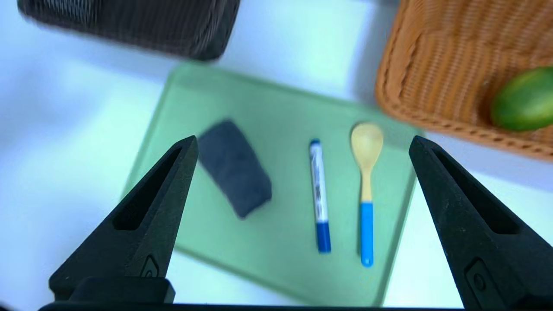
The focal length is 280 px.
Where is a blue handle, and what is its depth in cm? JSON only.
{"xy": [367, 230], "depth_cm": 34.4}
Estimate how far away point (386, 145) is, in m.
0.38
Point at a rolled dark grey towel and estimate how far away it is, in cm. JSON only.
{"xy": [235, 166], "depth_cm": 35.2}
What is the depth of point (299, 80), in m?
0.41
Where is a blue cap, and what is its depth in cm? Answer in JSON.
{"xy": [324, 238], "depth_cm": 35.2}
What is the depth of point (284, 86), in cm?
41.0
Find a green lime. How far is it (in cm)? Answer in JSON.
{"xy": [523, 105], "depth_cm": 31.0}
